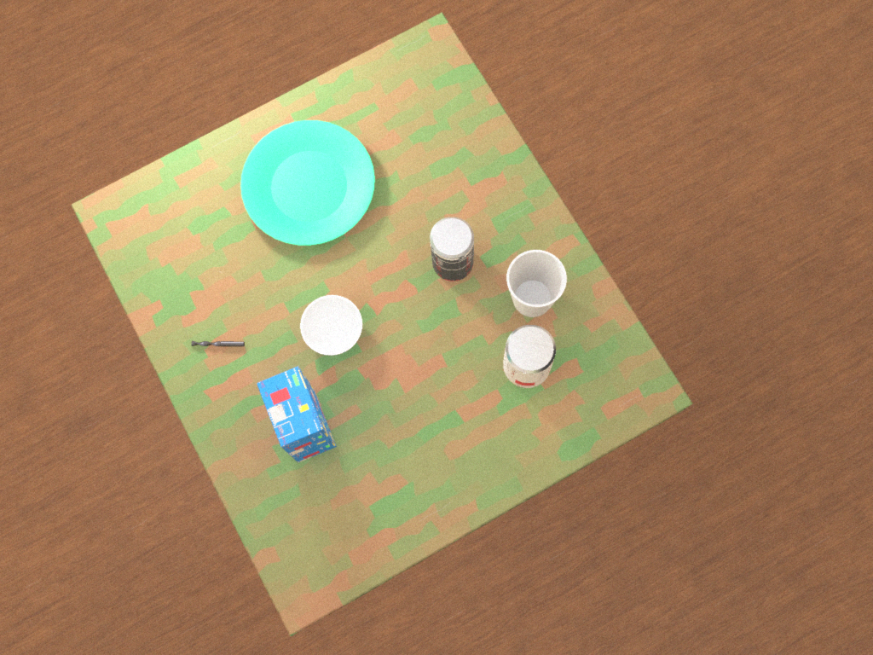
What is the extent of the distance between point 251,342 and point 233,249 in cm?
15.9

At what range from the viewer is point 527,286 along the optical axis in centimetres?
172.4

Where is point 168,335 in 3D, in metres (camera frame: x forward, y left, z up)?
(1.723, 0.425, -0.013)

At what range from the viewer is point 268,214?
5.771 feet

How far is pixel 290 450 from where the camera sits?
1559mm

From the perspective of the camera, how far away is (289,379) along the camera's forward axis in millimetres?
1533

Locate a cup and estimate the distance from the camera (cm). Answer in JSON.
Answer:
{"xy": [535, 281], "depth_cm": 172.5}

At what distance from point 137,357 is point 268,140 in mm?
1056

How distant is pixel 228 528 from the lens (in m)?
2.545

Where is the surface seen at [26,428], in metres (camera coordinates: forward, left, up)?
(2.619, 0.986, -0.243)

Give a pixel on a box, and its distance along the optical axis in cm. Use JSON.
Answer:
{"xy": [296, 414], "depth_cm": 152.0}

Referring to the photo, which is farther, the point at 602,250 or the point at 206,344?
the point at 602,250

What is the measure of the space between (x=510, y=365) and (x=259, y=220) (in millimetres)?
478

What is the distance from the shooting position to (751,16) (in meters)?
2.852

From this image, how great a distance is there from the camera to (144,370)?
8.690 ft

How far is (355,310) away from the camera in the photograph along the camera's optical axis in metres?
1.691

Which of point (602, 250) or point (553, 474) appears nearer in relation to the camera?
point (553, 474)

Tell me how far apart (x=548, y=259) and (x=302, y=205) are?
41.8cm

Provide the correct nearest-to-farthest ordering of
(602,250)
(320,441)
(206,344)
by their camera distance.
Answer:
(320,441)
(206,344)
(602,250)
